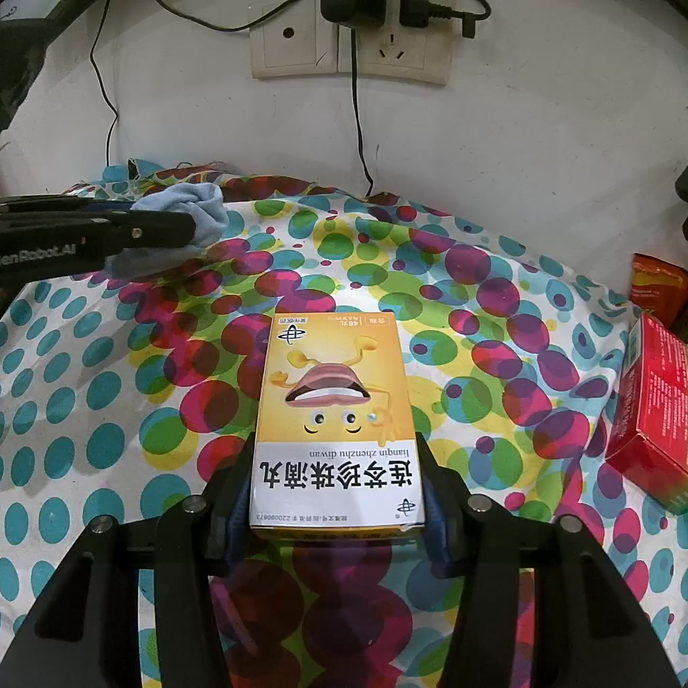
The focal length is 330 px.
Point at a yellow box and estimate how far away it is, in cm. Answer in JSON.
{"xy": [335, 469], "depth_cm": 9.1}
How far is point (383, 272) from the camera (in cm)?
19.7
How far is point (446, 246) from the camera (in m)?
0.195
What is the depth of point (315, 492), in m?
0.087
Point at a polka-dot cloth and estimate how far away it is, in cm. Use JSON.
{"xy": [118, 392], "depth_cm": 14.6}
